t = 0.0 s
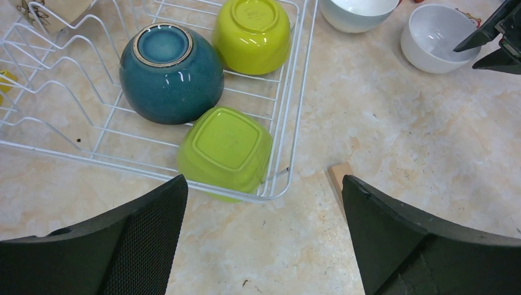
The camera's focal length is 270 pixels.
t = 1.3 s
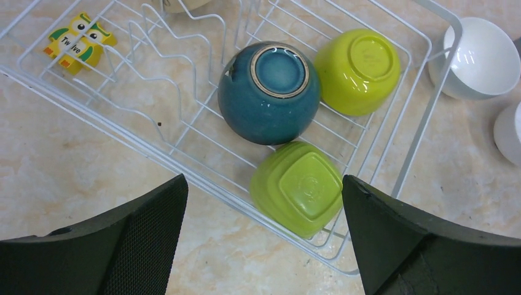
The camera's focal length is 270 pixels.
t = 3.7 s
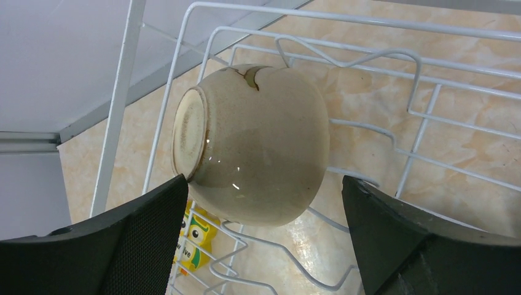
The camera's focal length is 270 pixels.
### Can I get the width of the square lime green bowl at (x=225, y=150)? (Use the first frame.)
Roughly 9.0 cm.

